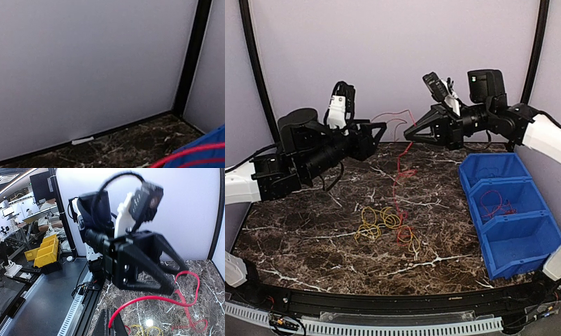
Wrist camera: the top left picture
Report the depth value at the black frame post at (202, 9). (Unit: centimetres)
79.3

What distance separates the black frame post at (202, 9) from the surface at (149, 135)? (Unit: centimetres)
41.1

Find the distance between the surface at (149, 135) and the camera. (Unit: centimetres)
76.8

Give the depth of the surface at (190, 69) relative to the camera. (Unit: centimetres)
87.7

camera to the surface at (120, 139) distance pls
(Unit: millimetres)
740

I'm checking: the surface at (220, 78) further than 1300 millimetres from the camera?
no

